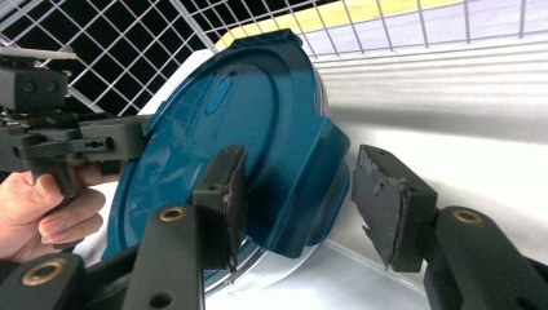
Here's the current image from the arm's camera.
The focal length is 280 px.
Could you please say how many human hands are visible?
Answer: One human hand is visible, at the left side of the photo.
What's the z-distance of the lid at pixel 213,136 from the camera? In millimeters, please.
Answer: around 162 mm
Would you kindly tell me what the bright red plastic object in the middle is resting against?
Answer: The plastic object in the middle is actually dark teal blue rather than bright red.
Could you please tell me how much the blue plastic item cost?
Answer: I'm sorry, but the photo doesn't show what it cost.
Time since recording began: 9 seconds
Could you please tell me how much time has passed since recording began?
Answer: 9 seconds
